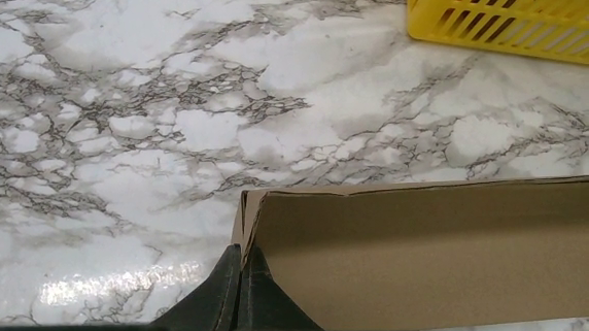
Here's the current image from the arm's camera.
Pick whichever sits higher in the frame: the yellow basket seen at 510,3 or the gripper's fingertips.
The yellow basket seen at 510,3
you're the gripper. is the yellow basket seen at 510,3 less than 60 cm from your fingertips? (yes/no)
Yes
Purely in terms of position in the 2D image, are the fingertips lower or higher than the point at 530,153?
Lower
